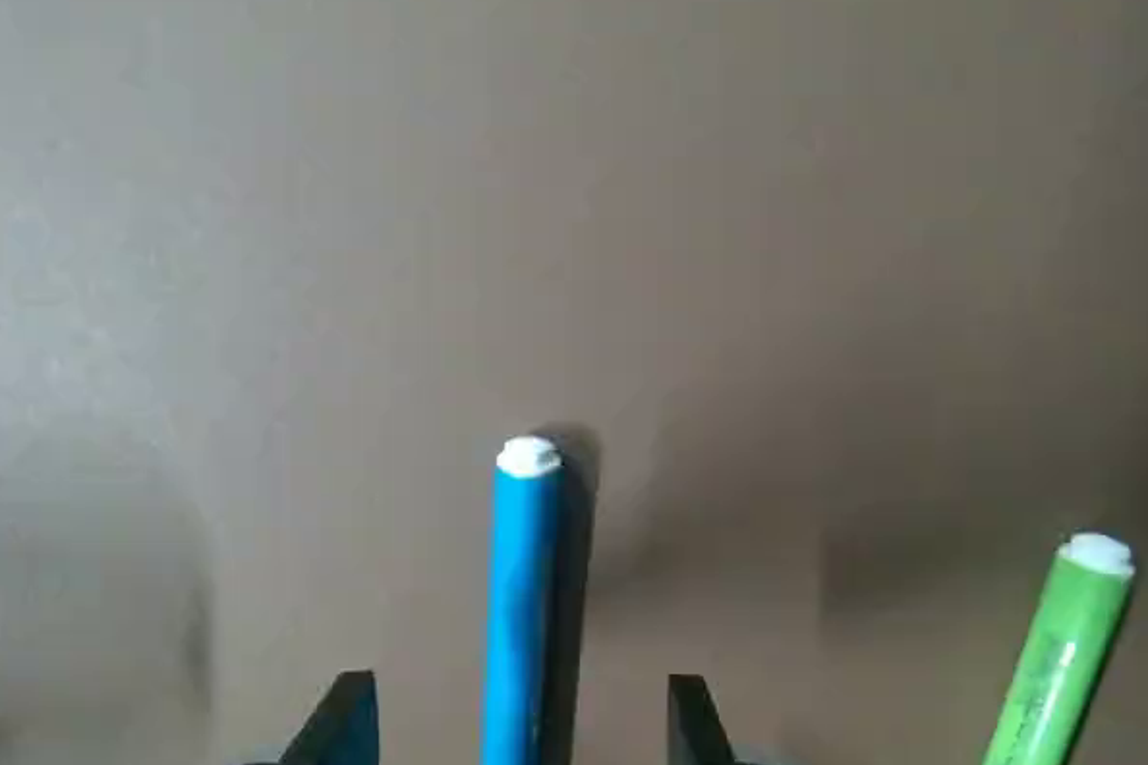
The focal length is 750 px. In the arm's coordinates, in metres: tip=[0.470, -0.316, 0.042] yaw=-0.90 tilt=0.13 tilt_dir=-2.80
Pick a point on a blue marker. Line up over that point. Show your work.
Blue marker: pixel (520, 638)
Where the gripper would land: (537, 633)
Offset right in the image: about -0.005 m
Offset up in the image: about -0.001 m
Image right, in the arm's axes = (cos(yaw), sin(yaw)) = (cos(-0.90), sin(-0.90)) = (0.622, -0.783)
Image up, in the arm's axes = (-sin(yaw), cos(yaw)) = (0.783, 0.622)
Move = offset right * image right + offset up * image up = -0.005 * (0.622, -0.783) + (-0.001) * (0.783, 0.622) = (-0.004, 0.003) m
Target = tip + move = (0.470, -0.316) + (-0.004, 0.003) = (0.466, -0.313) m
Distance to move = sqrt((-0.004)^2 + 0.003^2) = 0.005 m
Already lined up (within 0.02 m)? 0.005 < 0.02, so yes
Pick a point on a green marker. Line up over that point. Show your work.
Green marker: pixel (1052, 696)
Where the gripper would land: (537, 633)
Offset right in the image: about 0.125 m
Offset up in the image: about -0.016 m
Image right, in the arm's axes = (cos(yaw), sin(yaw)) = (cos(-0.90), sin(-0.90)) = (0.622, -0.783)
Image up, in the arm's axes = (-sin(yaw), cos(yaw)) = (0.783, 0.622)
Move = offset right * image right + offset up * image up = 0.125 * (0.622, -0.783) + (-0.016) * (0.783, 0.622) = (0.065, -0.108) m
Target = tip + move = (0.470, -0.316) + (0.065, -0.108) = (0.535, -0.424) m
Distance to move = sqrt(0.065^2 + (-0.108)^2) = 0.126 m
Already lined up (within 0.02 m)? 0.126 >= 0.02, so no
